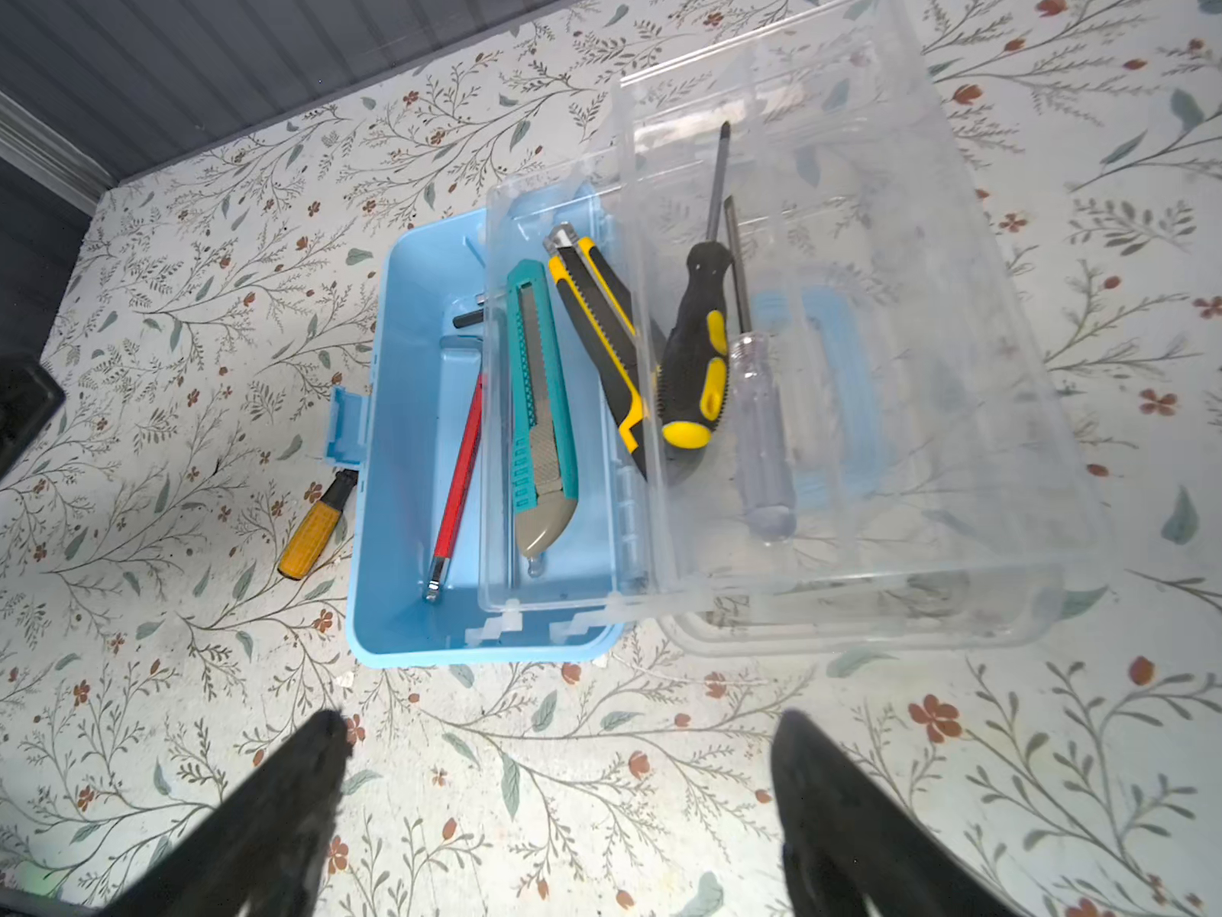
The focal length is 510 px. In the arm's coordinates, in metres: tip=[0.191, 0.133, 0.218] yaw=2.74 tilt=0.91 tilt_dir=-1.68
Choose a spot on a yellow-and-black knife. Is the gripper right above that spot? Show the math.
Yellow-and-black knife: at (594, 325)
Going straight down, the gripper lands at: (691, 695)
Error right in the picture ≈ -0.021 m
Error up in the picture ≈ 0.164 m
Picture right, in the arm's axes = (cos(yaw), sin(yaw)) = (cos(2.74), sin(2.74)) = (-0.920, 0.391)
Picture up, in the arm's axes = (-sin(yaw), cos(yaw)) = (-0.391, -0.920)
Move = error right × picture right + error up × picture up = -0.021 × (-0.920, 0.391) + 0.164 × (-0.391, -0.920) = (-0.045, -0.159) m
Goal = tip + move = (0.191, 0.133) + (-0.045, -0.159) = (0.146, -0.026) m
Distance to move = √((-0.045)² + (-0.159)²) = 0.165 m
Lined up (within 0.02 m)? 0.165 ≥ 0.02, so no
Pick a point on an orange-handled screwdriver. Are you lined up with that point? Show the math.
Orange-handled screwdriver: at (310, 531)
Going straight down, the gripper lands at: (691, 695)
Error right in the picture ≈ -0.262 m
Error up in the picture ≈ 0.103 m
Picture right, in the arm's axes = (cos(yaw), sin(yaw)) = (cos(2.74), sin(2.74)) = (-0.920, 0.391)
Picture up, in the arm's axes = (-sin(yaw), cos(yaw)) = (-0.391, -0.920)
Move = error right × picture right + error up × picture up = -0.262 × (-0.920, 0.391) + 0.103 × (-0.391, -0.920) = (0.201, -0.197) m
Goal = tip + move = (0.191, 0.133) + (0.201, -0.197) = (0.392, -0.064) m
Distance to move = √(0.201² + (-0.197)²) = 0.281 m
Lined up (within 0.02 m)? 0.281 ≥ 0.02, so no
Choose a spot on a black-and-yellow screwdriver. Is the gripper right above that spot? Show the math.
Black-and-yellow screwdriver: at (693, 341)
Going straight down, the gripper lands at: (691, 695)
Error right in the picture ≈ 0.028 m
Error up in the picture ≈ 0.120 m
Picture right, in the arm's axes = (cos(yaw), sin(yaw)) = (cos(2.74), sin(2.74)) = (-0.920, 0.391)
Picture up, in the arm's axes = (-sin(yaw), cos(yaw)) = (-0.391, -0.920)
Move = error right × picture right + error up × picture up = 0.028 × (-0.920, 0.391) + 0.120 × (-0.391, -0.920) = (-0.073, -0.099) m
Goal = tip + move = (0.191, 0.133) + (-0.073, -0.099) = (0.118, 0.034) m
Distance to move = √((-0.073)² + (-0.099)²) = 0.123 m
Lined up (within 0.02 m)? 0.123 ≥ 0.02, so no
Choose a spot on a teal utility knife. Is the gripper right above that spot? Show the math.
Teal utility knife: at (540, 398)
Going straight down, the gripper lands at: (691, 695)
Error right in the picture ≈ -0.052 m
Error up in the picture ≈ 0.133 m
Picture right, in the arm's axes = (cos(yaw), sin(yaw)) = (cos(2.74), sin(2.74)) = (-0.920, 0.391)
Picture up, in the arm's axes = (-sin(yaw), cos(yaw)) = (-0.391, -0.920)
Move = error right × picture right + error up × picture up = -0.052 × (-0.920, 0.391) + 0.133 × (-0.391, -0.920) = (-0.004, -0.143) m
Goal = tip + move = (0.191, 0.133) + (-0.004, -0.143) = (0.187, -0.010) m
Distance to move = √((-0.004)² + (-0.143)²) = 0.143 m
Lined up (within 0.02 m)? 0.143 ≥ 0.02, so no
